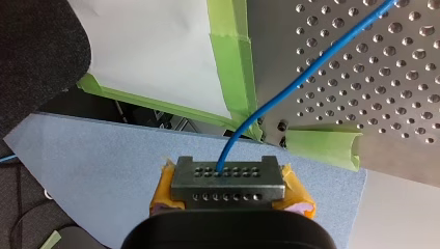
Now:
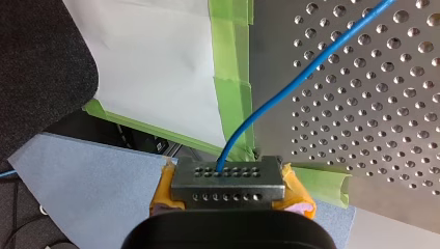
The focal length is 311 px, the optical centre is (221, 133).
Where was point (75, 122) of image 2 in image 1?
[73, 105]
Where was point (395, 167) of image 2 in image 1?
[410, 120]
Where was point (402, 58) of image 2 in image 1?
out of view
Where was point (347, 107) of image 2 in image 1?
[356, 55]
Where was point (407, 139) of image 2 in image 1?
[423, 87]
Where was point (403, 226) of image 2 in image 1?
[418, 187]
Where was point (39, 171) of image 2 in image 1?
[40, 154]
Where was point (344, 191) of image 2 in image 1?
[354, 152]
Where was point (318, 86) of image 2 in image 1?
[323, 34]
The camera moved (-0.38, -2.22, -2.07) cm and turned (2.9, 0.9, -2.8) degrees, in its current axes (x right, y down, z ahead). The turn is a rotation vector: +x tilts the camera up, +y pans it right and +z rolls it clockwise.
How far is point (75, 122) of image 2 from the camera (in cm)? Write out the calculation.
In image 1: (73, 105)
Lens distortion: small
Without the rotation = (73, 105) rotated by (-2.9, -0.9, 2.8) degrees = (69, 113)
Disparity in y = 113 - 122 = -9 px, too small to triangulate
Depth ≈ 76.9 cm
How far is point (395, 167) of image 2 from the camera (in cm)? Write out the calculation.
In image 1: (410, 120)
Lens distortion: small
Without the rotation = (410, 120) rotated by (-2.9, -0.9, 2.8) degrees = (403, 145)
Disparity in y = 145 - 167 = -22 px
Pixels from centre = 145 - 133 = 12 px
Depth = (focal length * move down - pixels from centre * move ahead) / disparity = (311 * (-2.22) - 12 * (-2.07)) / (-22) = (-690.42 - (-24.84)) / (-22) = -665.58 / (-22) = 30.3 cm
